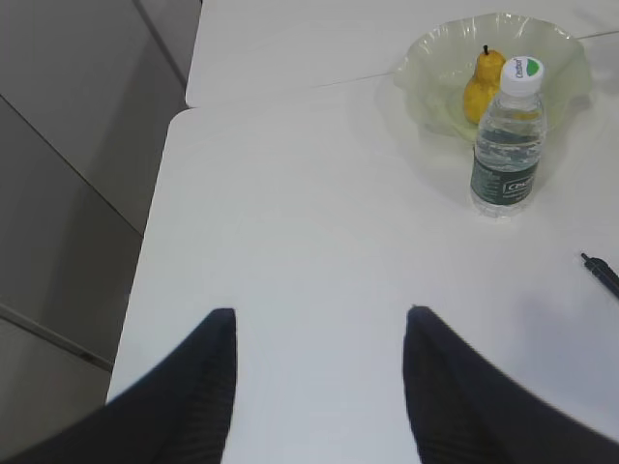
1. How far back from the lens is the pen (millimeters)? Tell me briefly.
Close to 448 millimetres.
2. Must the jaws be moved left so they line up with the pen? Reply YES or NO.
NO
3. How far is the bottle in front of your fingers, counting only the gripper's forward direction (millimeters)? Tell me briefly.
Looks like 313 millimetres.
